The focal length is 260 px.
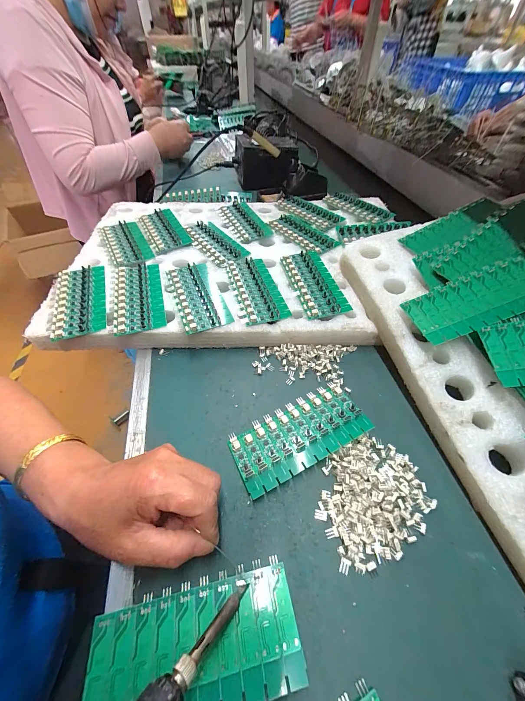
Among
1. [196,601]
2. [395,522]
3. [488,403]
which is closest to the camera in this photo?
[196,601]

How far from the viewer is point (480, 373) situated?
0.266 meters

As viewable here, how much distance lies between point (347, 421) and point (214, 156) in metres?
0.873

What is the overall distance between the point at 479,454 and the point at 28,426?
410 millimetres

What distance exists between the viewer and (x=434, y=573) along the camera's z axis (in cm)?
21.1

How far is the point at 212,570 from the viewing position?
8.31 inches

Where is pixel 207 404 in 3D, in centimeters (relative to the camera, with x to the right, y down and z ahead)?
(-6.4, 6.2, 30.5)

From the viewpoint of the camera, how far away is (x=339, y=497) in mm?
240

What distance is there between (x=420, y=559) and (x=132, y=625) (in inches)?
8.91

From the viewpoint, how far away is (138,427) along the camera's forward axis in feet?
0.939

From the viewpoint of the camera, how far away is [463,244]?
1.049 ft

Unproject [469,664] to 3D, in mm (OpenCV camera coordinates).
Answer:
(144, 217, 182)

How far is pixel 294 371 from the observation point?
12.97 inches

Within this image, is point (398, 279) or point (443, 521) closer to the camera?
point (443, 521)

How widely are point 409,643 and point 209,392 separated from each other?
0.264 meters

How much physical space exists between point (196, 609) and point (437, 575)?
0.623ft

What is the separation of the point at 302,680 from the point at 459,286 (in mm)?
367

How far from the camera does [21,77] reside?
52.7 centimetres

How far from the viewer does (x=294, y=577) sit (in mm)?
209

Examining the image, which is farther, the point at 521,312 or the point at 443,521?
the point at 521,312

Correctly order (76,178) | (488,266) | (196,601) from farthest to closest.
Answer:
(76,178) → (488,266) → (196,601)

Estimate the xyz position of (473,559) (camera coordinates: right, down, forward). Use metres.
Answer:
(0.174, 0.172, 0.217)

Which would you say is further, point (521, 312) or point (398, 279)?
point (398, 279)
